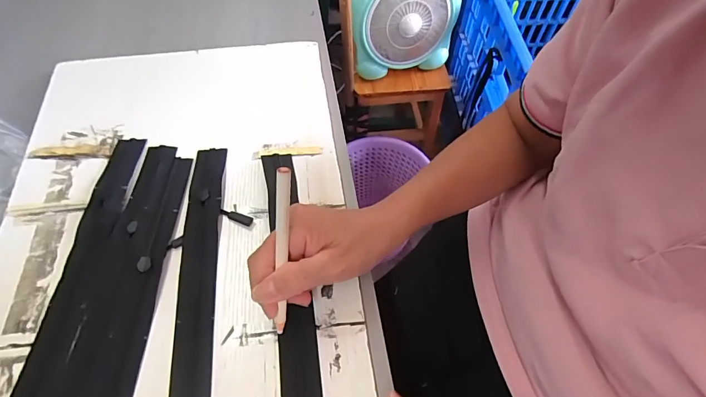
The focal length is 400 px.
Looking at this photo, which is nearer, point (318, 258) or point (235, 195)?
point (318, 258)

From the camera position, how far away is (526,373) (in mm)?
381

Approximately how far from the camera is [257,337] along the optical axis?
0.325 m

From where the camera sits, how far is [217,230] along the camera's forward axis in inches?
14.81

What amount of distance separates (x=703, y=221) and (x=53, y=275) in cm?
46.2

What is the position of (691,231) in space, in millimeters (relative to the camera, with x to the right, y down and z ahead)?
(180, 17, 215)

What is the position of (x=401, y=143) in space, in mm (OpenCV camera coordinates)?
(121, -139, 1019)

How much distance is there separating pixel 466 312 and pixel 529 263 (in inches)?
6.39

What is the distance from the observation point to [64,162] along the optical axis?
16.05 inches

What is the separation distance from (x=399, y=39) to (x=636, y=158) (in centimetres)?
70.5

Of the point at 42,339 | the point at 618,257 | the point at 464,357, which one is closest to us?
the point at 618,257

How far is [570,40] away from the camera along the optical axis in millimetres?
294

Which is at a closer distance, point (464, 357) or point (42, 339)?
point (42, 339)

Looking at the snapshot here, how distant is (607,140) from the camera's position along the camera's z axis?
25.1 cm

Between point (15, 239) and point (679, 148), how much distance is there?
0.505 meters

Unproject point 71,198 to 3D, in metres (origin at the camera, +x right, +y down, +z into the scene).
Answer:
(-0.269, 0.000, 0.387)

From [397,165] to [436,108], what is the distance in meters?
0.186

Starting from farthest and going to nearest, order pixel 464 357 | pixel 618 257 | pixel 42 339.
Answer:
pixel 464 357 > pixel 42 339 > pixel 618 257

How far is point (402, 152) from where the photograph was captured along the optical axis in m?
1.034

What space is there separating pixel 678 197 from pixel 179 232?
36.7cm

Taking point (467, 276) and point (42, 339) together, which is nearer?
point (42, 339)

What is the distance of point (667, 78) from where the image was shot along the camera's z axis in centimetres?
21.6

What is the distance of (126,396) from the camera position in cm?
30.4
